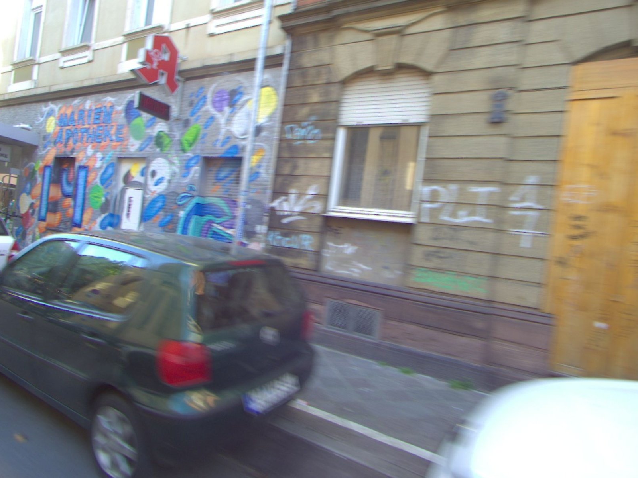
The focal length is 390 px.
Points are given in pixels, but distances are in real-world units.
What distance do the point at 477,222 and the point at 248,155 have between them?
3496mm

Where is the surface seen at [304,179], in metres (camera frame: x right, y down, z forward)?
(-0.22, -0.87, 5.97)

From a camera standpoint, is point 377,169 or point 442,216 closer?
point 442,216

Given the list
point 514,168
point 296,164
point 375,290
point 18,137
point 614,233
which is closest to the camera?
point 614,233

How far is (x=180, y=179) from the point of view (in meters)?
7.47

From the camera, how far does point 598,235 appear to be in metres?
4.35

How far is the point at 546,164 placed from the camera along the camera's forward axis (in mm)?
4594

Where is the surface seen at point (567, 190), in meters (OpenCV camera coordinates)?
(2.78, -0.52, 4.51)

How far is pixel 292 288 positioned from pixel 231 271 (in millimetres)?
659

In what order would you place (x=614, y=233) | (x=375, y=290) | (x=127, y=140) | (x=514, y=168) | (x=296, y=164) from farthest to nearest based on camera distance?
1. (x=127, y=140)
2. (x=296, y=164)
3. (x=375, y=290)
4. (x=514, y=168)
5. (x=614, y=233)

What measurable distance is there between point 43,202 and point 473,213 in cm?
1027

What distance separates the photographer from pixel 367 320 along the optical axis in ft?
17.1

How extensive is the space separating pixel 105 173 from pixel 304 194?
5346mm

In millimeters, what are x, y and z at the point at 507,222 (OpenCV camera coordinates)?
(2224, -184, 4724)

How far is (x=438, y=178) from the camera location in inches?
198

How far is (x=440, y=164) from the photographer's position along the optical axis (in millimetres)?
5031

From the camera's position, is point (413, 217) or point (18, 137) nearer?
point (413, 217)

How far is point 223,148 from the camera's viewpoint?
7.00 m

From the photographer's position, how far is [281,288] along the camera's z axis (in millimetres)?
2964

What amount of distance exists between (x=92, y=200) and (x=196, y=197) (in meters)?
3.38

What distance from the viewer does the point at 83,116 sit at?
364 inches

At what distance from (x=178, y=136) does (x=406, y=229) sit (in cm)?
487

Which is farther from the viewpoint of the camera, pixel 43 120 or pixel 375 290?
pixel 43 120
